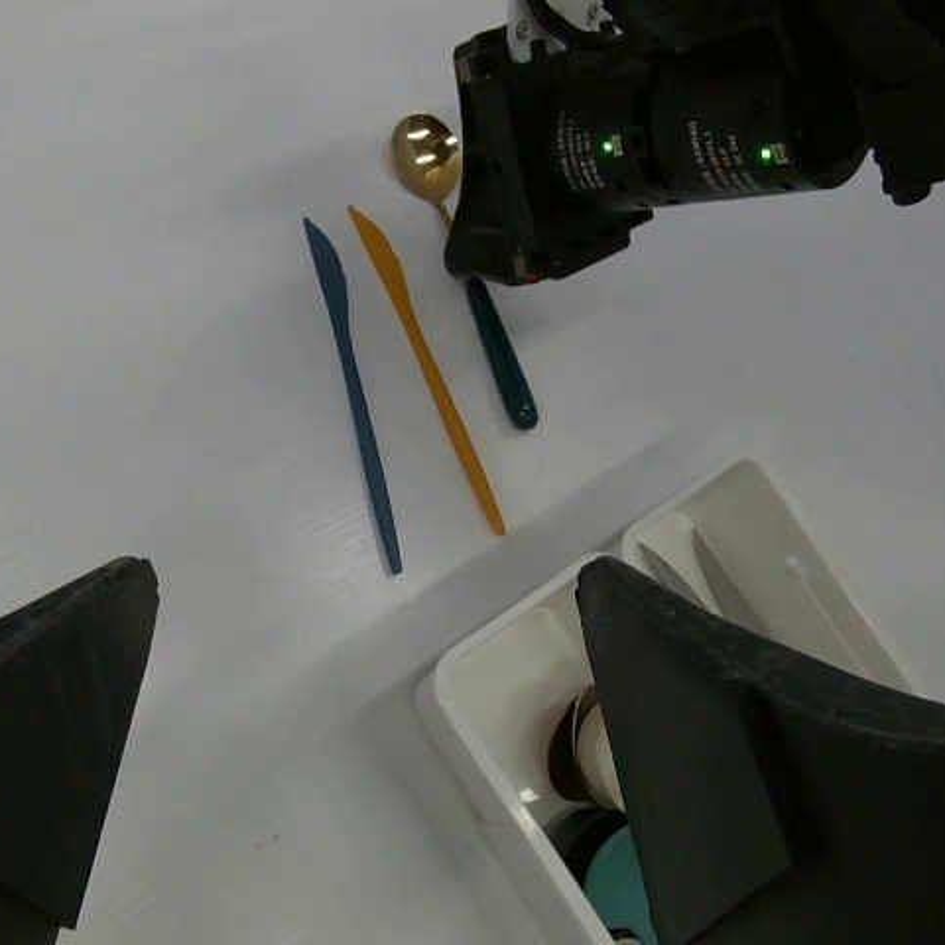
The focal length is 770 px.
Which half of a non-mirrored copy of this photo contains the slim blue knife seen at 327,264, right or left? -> left
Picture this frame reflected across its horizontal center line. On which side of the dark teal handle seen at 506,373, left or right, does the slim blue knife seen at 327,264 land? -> left
